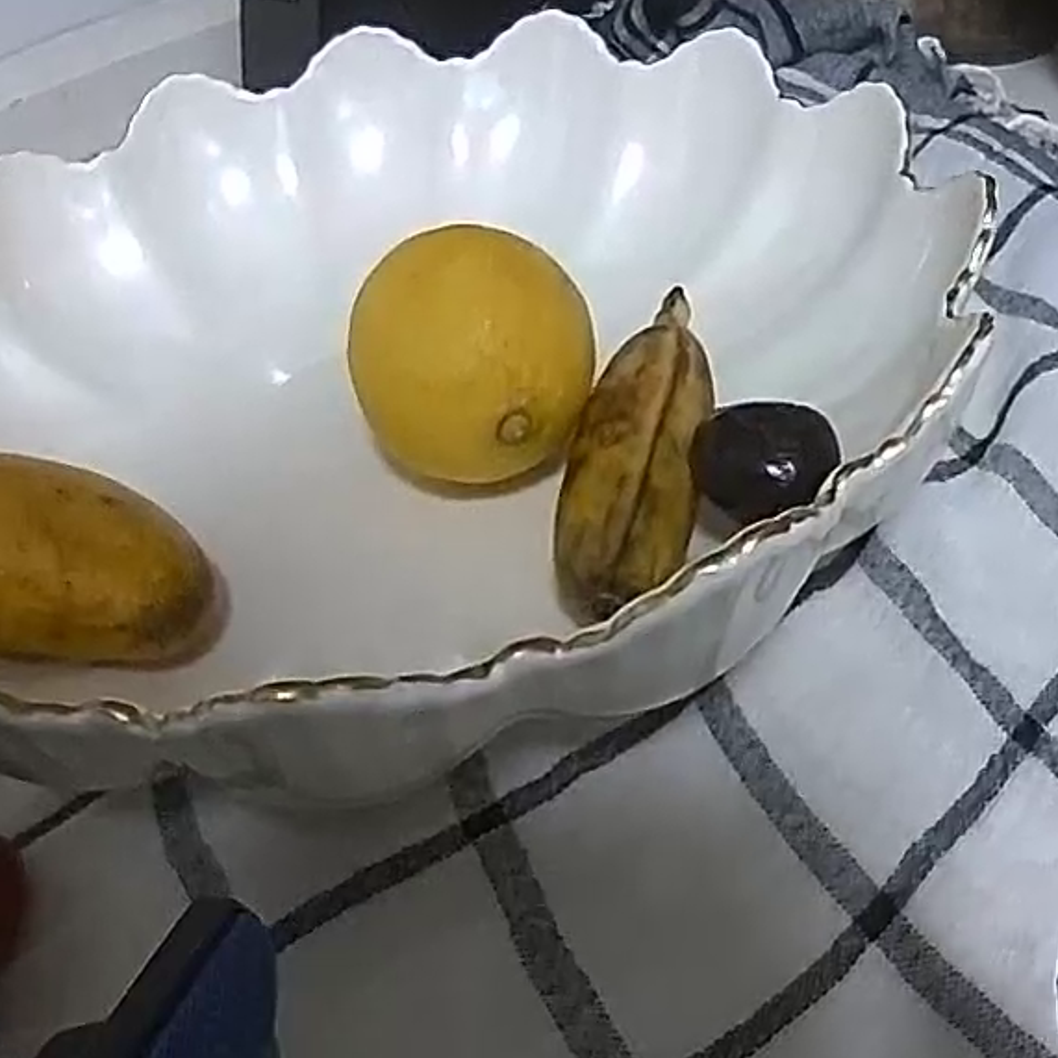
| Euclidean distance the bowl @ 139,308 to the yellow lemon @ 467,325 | 0.148 m |
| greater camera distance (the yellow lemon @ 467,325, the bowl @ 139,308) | the bowl |
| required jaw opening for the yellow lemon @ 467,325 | 0.054 m |
